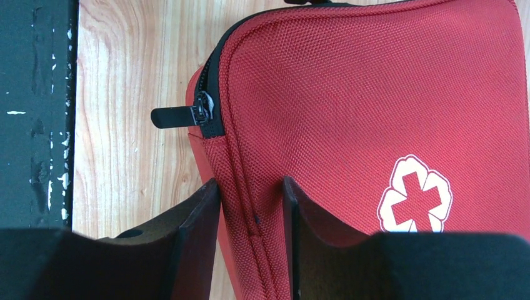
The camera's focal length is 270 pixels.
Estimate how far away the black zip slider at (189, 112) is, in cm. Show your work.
Actual size ≈ 3.0 cm
Opposite edges: (155, 126), (213, 103)
Size in pixels = √((213 - 155)² + (126 - 103)²) = 62 px
Depth = focal length × actual size / size in pixels = 270 × 3.0 / 62 = 13.1 cm
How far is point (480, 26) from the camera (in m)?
0.174
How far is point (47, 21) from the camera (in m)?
0.169
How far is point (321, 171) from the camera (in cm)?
14.7
